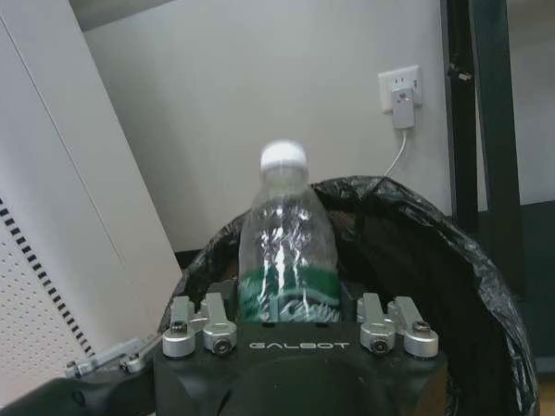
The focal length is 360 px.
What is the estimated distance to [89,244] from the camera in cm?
54.8

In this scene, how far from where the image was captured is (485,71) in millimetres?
518

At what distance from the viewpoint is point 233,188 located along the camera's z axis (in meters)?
0.986

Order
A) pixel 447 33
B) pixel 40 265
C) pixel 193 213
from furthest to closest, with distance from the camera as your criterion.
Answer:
1. pixel 193 213
2. pixel 447 33
3. pixel 40 265

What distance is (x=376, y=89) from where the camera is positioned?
2.672ft

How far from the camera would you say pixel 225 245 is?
30.5 cm

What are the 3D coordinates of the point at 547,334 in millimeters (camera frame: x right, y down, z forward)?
(394, 186, 537)

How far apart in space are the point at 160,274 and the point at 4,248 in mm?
297

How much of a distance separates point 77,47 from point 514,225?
761 mm

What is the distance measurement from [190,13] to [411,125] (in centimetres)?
55.0

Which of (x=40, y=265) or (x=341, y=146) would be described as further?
(x=341, y=146)

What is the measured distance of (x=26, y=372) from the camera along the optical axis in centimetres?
60.1

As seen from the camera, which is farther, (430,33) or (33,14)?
(430,33)

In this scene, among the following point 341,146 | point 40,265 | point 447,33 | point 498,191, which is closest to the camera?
point 40,265

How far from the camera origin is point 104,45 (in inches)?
33.73

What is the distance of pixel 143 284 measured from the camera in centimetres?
66.7

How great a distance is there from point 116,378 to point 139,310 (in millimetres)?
453

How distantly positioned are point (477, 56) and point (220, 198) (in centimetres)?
68.7

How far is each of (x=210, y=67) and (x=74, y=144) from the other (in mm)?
409

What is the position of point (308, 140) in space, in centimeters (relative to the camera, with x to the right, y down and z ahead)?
(7.4, -16.6, 89.2)

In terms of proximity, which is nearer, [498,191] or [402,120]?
[498,191]

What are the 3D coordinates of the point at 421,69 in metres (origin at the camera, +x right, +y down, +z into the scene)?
(0.308, -0.299, 0.782)

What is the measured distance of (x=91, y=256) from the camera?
0.546 meters
